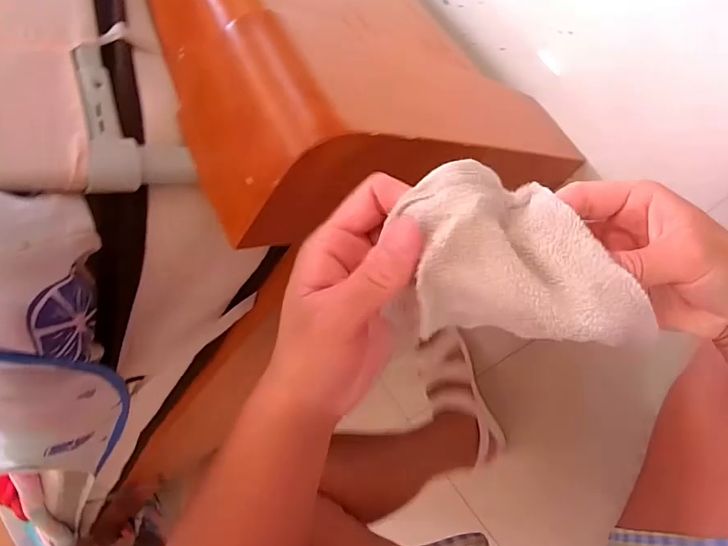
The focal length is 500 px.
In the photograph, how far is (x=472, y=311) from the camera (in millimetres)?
215

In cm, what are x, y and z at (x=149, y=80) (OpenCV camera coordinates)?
(-16.4, -13.3, 32.4)

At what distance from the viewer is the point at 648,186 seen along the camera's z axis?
213mm

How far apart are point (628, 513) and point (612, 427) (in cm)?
39.1

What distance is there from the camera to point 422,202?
0.21 metres

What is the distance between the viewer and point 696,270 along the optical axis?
0.19 meters

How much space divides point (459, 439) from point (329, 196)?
0.49 m

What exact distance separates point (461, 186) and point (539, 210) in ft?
0.13

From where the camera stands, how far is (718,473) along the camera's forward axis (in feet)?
0.88

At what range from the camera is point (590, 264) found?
197mm

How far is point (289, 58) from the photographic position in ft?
0.91

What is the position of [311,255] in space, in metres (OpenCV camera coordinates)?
(-0.024, -0.008, 0.229)

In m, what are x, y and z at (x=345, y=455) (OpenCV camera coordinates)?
(-0.025, 0.184, 0.484)

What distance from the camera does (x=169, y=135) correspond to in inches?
12.20

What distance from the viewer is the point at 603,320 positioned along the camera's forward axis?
19.1 centimetres
